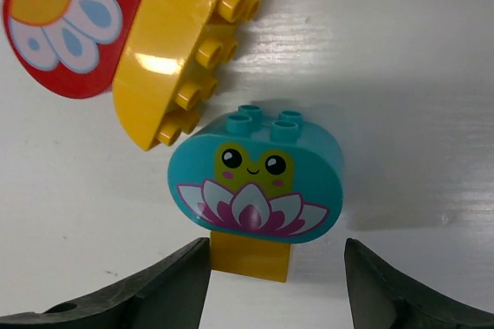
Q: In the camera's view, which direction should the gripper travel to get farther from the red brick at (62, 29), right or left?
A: Right
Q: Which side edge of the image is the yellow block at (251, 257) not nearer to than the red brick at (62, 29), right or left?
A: Left
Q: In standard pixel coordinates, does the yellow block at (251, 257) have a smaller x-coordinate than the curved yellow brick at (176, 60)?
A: No
